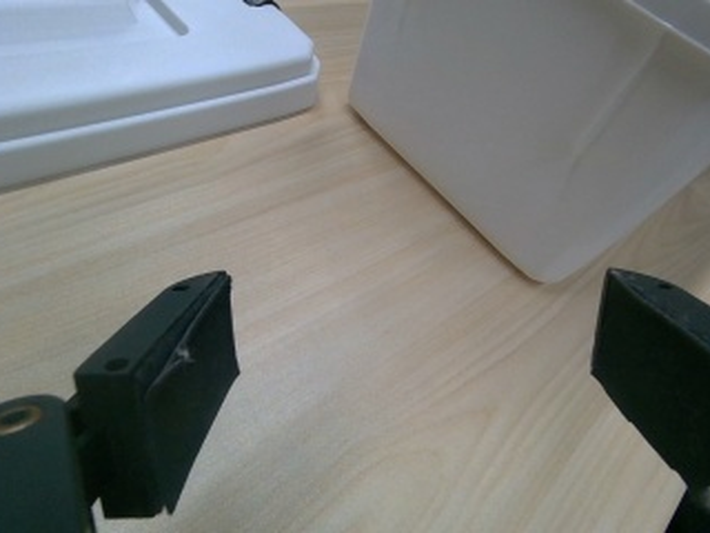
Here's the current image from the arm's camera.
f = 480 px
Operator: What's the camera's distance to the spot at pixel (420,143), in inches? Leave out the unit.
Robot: 9.7
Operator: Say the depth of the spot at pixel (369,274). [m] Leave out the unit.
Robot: 0.212
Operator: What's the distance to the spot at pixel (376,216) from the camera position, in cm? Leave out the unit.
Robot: 23.4
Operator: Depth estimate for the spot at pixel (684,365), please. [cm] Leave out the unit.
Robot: 7.2
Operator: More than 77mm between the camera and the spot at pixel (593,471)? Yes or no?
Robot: yes
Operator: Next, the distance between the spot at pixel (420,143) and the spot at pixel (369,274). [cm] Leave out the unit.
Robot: 7.9
